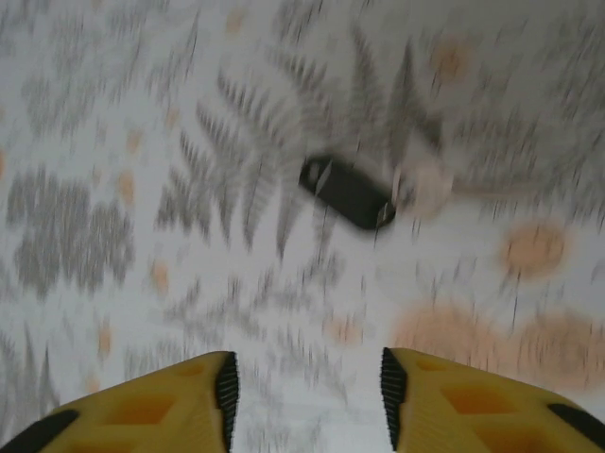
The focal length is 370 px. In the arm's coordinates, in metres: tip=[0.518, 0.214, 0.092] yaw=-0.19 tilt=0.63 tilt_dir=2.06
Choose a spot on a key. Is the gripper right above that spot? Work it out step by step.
Key: pixel (348, 193)
Spot straight below the gripper: (378, 312)
Gap right in the picture ≈ -0.010 m
Gap up in the picture ≈ 0.052 m
Picture right, in the arm's axes = (cos(yaw), sin(yaw)) = (cos(-0.19), sin(-0.19)) = (0.982, -0.189)
Picture up, in the arm's axes = (-sin(yaw), cos(yaw)) = (0.189, 0.982)
Move = gap right × picture right + gap up × picture up = -0.010 × (0.982, -0.189) + 0.052 × (0.189, 0.982) = (0.000, 0.053) m
Goal = tip + move = (0.518, 0.214) + (0.000, 0.053) = (0.518, 0.267) m
Distance to move = √(0.000² + 0.053²) = 0.053 m
Lined up (within 0.02 m)? 0.053 ≥ 0.02, so no
